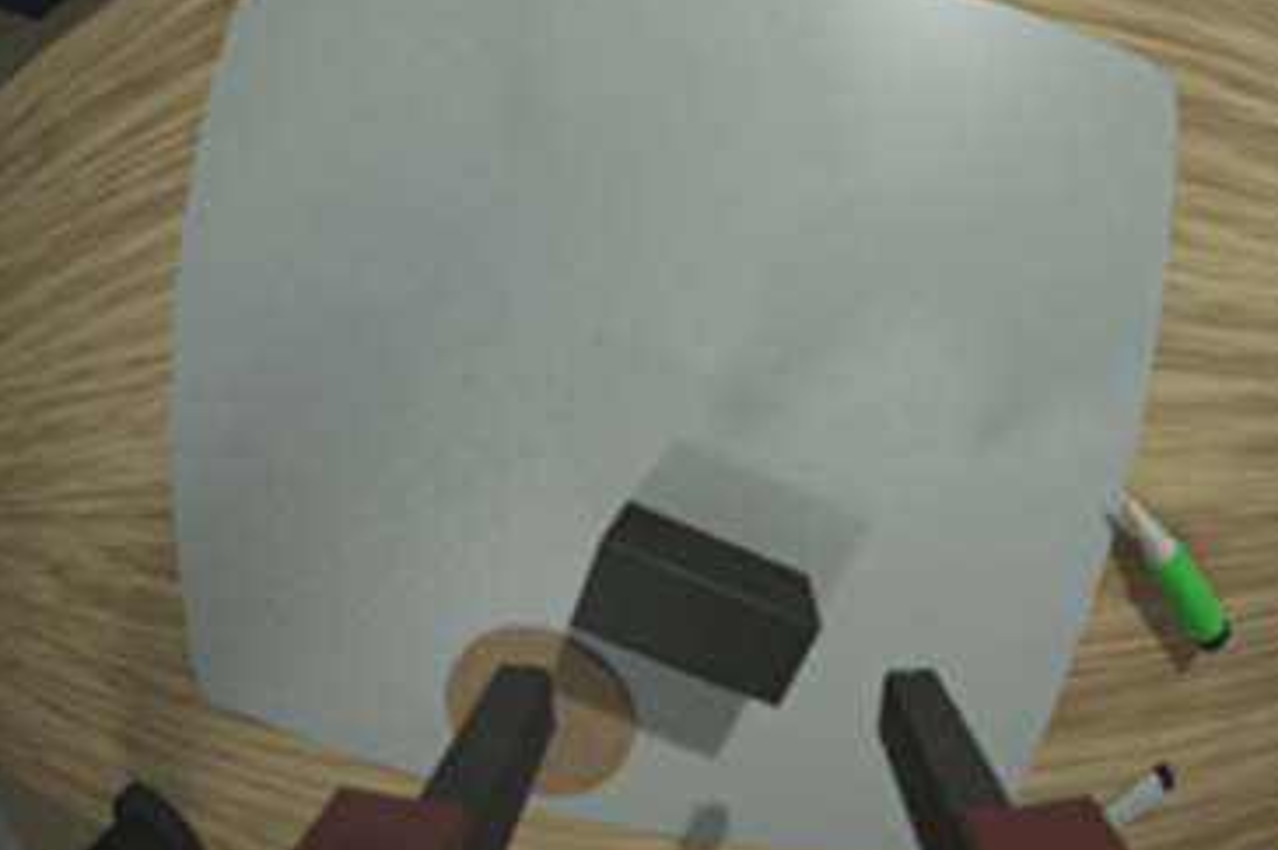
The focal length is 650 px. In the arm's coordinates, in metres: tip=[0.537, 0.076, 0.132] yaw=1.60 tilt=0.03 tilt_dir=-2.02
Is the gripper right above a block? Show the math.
Block: at (698, 603)
Where the gripper would land: (723, 605)
Error right in the image ≈ -0.008 m
Error up in the image ≈ 0.000 m
Image right, in the arm's axes = (cos(yaw), sin(yaw)) = (cos(1.60), sin(1.60)) = (-0.029, 1.000)
Image up, in the arm's axes = (-sin(yaw), cos(yaw)) = (-1.000, -0.029)
Move = error right · image right + error up · image up = -0.008 · (-0.029, 1.000) + 0.000 · (-1.000, -0.029) = (0.000, -0.008) m
Goal = tip + move = (0.537, 0.076) + (0.000, -0.008) = (0.537, 0.068) m
Length of the move = √(0.000² + (-0.008)²) = 0.008 m
Lined up (within 0.02 m)? 0.008 < 0.02, so yes
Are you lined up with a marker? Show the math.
Marker: at (1181, 582)
Where the gripper would land: (723, 605)
Error right in the image ≈ 0.194 m
Error up in the image ≈ -0.009 m, after correcting for the viewing angle (in raw pixels, the point is above the landing spot)
Image right, in the arm's axes = (cos(yaw), sin(yaw)) = (cos(1.60), sin(1.60)) = (-0.029, 1.000)
Image up, in the arm's axes = (-sin(yaw), cos(yaw)) = (-1.000, -0.029)
Move = error right · image right + error up · image up = 0.194 · (-0.029, 1.000) + (-0.009) · (-1.000, -0.029) = (0.003, 0.194) m
Goal = tip + move = (0.537, 0.076) + (0.003, 0.194) = (0.540, 0.270) m
Length of the move = √(0.003² + 0.194²) = 0.194 m
Lined up (within 0.02 m)? 0.194 ≥ 0.02, so no
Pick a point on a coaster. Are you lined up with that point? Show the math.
Coaster: at (579, 704)
Where the gripper would land: (723, 605)
Error right in the image ≈ -0.061 m
Error up in the image ≈ -0.068 m
Image right, in the arm's axes = (cos(yaw), sin(yaw)) = (cos(1.60), sin(1.60)) = (-0.029, 1.000)
Image up, in the arm's axes = (-sin(yaw), cos(yaw)) = (-1.000, -0.029)
Move = error right · image right + error up · image up = -0.061 · (-0.029, 1.000) + (-0.068) · (-1.000, -0.029) = (0.070, -0.059) m
Goal = tip + move = (0.537, 0.076) + (0.070, -0.059) = (0.607, 0.017) m
Length of the move = √(0.070² + (-0.059)²) = 0.092 m
Lined up (within 0.02 m)? 0.092 ≥ 0.02, so no
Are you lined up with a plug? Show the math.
Plug: at (1139, 795)
Where the gripper would land: (723, 605)
Error right in the image ≈ 0.216 m
Error up in the image ≈ -0.132 m
Image right, in the arm's axes = (cos(yaw), sin(yaw)) = (cos(1.60), sin(1.60)) = (-0.029, 1.000)
Image up, in the arm's axes = (-sin(yaw), cos(yaw)) = (-1.000, -0.029)
Move = error right · image right + error up · image up = 0.216 · (-0.029, 1.000) + (-0.132) · (-1.000, -0.029) = (0.126, 0.220) m
Goal = tip + move = (0.537, 0.076) + (0.126, 0.220) = (0.663, 0.296) m
Length of the move = √(0.126² + 0.220²) = 0.254 m
Lined up (within 0.02 m)? 0.254 ≥ 0.02, so no
